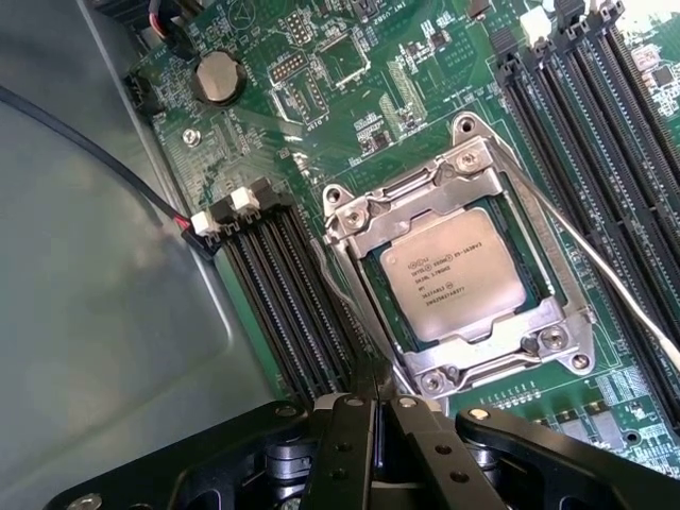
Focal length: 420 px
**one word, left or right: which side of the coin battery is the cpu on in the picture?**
Right.

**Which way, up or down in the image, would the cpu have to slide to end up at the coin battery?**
Up.

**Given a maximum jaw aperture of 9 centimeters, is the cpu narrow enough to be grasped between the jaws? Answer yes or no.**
Yes.

